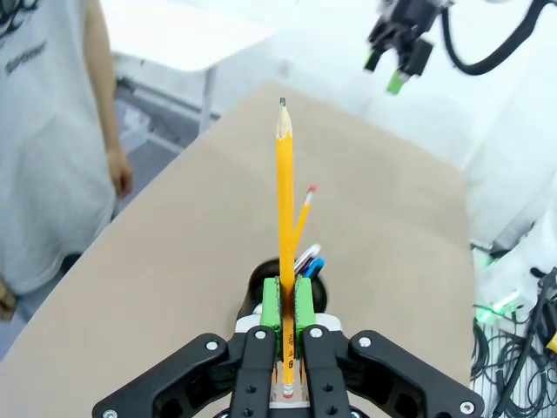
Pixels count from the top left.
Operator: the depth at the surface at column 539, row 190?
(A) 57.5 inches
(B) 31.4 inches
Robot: (A)
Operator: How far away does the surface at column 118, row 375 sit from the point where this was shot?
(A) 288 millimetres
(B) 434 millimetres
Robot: (A)
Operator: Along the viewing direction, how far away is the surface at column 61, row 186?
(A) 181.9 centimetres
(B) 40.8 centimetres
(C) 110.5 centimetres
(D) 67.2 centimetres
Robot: (B)
